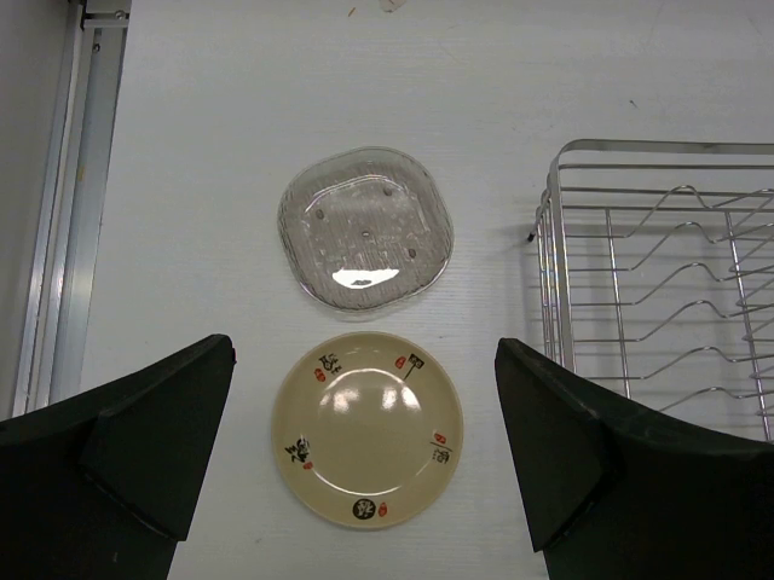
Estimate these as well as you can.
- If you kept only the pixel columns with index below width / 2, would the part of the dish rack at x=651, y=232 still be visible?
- No
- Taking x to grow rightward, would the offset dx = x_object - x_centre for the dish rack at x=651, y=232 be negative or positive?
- Positive
